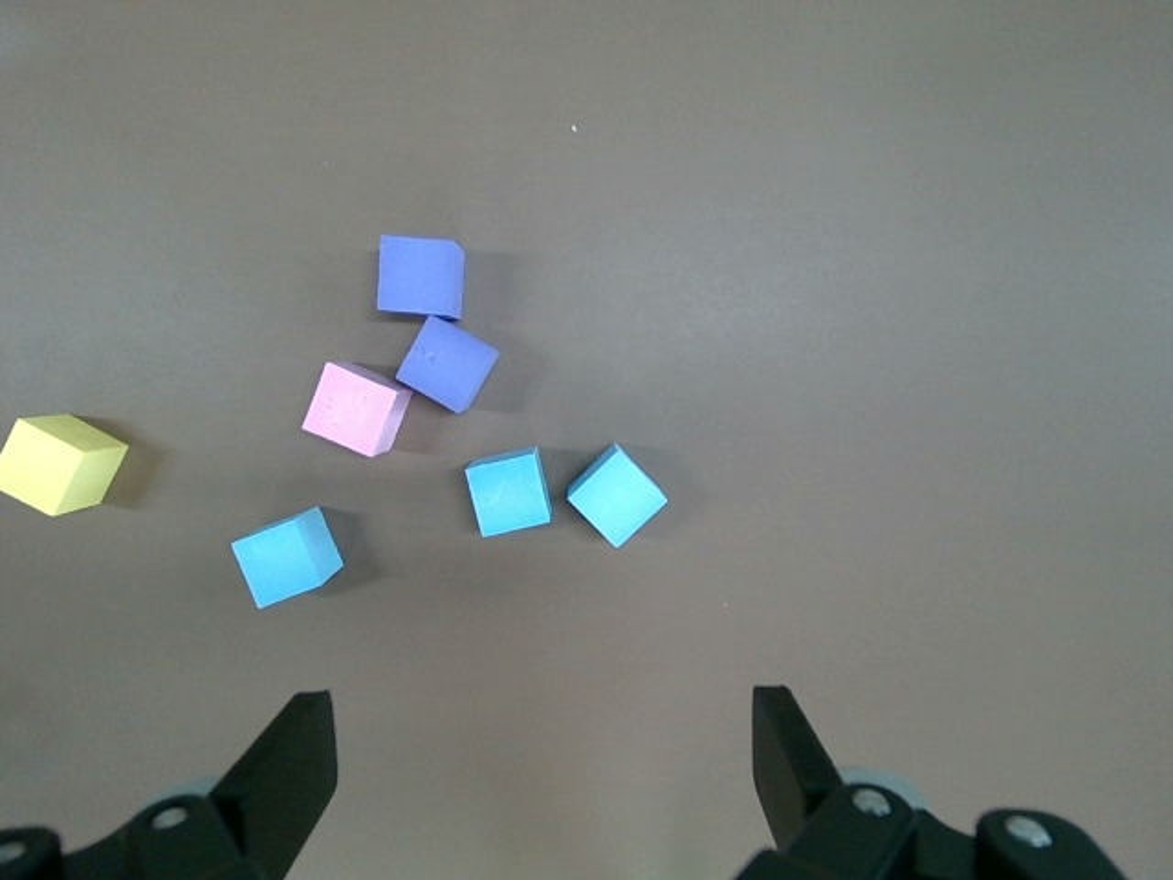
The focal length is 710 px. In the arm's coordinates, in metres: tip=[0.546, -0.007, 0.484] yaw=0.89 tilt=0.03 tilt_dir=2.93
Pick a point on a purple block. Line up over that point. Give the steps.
Purple block: at (449, 362)
Spot straight below the gripper: (580, 458)
Error right in the image: about -0.105 m
Error up in the image: about 0.088 m
Image right, in the arm's axes = (cos(yaw), sin(yaw)) = (cos(0.89), sin(0.89)) = (0.629, 0.777)
Image up, in the arm's axes = (-sin(yaw), cos(yaw)) = (-0.777, 0.629)
Move = error right * image right + error up * image up = -0.105 * (0.629, 0.777) + 0.088 * (-0.777, 0.629) = (-0.134, -0.026) m
New position = tip + move = (0.546, -0.007) + (-0.134, -0.026) = (0.412, -0.033) m
Length of the move = sqrt((-0.134)^2 + (-0.026)^2) = 0.136 m
Lined up to begin with (within 0.02 m)? 0.136 >= 0.02, so no
